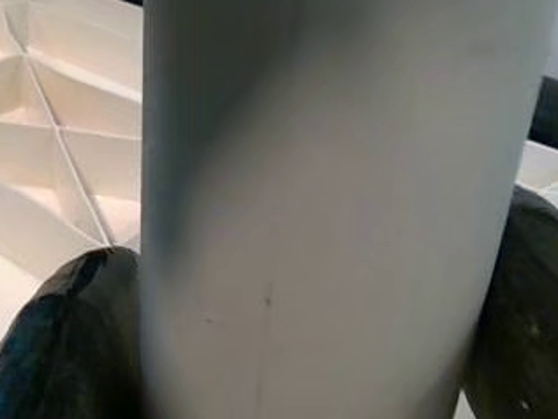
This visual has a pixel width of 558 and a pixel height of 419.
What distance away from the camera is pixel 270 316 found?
65mm

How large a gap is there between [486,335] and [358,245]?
0.063 feet

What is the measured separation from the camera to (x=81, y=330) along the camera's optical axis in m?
0.069

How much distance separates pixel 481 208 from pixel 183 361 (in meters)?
0.031

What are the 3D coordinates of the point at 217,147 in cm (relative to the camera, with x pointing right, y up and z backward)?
(-0.5, 0.5, -6.1)

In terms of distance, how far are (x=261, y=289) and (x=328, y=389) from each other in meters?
0.012

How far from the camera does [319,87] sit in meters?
0.058

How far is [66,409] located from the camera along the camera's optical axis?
0.061 meters

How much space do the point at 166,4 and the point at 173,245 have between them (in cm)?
2.2

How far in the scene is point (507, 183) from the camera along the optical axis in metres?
0.070

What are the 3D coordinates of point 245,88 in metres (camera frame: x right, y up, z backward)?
(-0.003, 0.010, -0.059)

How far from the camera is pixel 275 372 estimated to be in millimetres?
67

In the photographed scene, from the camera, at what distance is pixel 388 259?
6.5 centimetres

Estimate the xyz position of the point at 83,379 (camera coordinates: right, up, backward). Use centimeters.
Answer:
(-1.8, -1.5, -6.5)

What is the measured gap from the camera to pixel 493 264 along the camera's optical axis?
0.240ft

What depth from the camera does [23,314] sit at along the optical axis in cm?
7.4
